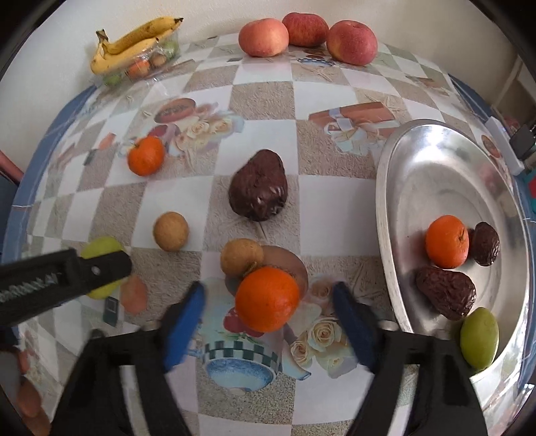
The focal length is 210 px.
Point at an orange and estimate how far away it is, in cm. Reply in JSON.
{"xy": [267, 298], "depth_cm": 9.5}
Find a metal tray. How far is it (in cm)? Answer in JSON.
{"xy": [432, 171], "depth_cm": 14.2}
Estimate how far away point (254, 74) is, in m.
0.19
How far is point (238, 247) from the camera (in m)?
0.12
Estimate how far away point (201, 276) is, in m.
0.13
